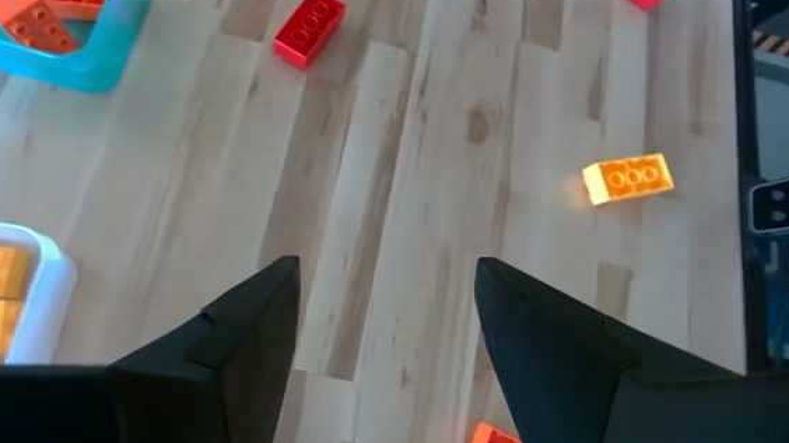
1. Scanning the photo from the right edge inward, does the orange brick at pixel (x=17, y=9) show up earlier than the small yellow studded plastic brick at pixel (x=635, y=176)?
no
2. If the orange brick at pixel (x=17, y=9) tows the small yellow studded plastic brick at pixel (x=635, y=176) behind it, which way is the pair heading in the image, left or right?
left
